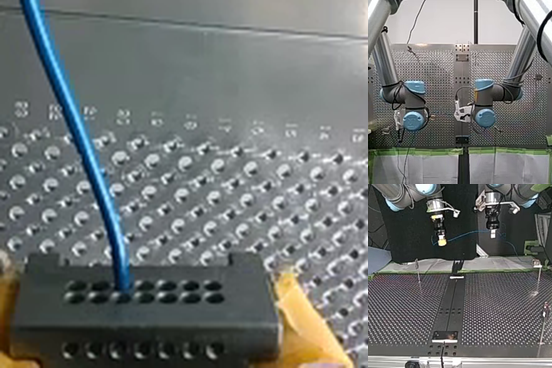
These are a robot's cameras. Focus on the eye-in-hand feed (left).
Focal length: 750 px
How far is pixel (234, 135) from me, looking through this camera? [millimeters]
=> 446
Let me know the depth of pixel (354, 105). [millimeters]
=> 446
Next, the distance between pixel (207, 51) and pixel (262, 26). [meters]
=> 0.033
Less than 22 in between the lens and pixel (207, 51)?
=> yes
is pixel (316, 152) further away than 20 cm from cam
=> yes
